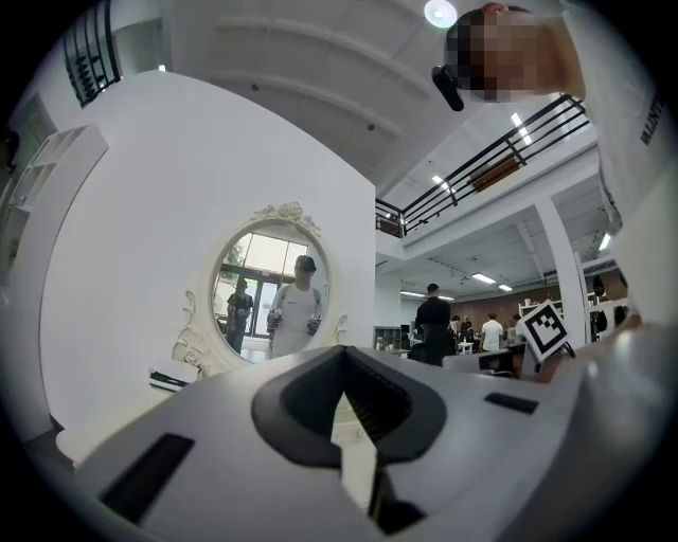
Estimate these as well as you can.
the depth at the spot at 227,232 (cm)?
=> 53.0
The spot at 429,240 or the spot at 341,166, farther from camera?
=> spot at 429,240
Which is closer: the spot at 436,245, the spot at 323,262?
=> spot at 323,262
Depth check: which is nearer the camera, the spot at 291,127 or the spot at 487,263?
=> spot at 291,127
How far is the spot at 487,263 away from the spot at 323,262 (cm)?
=> 444.3
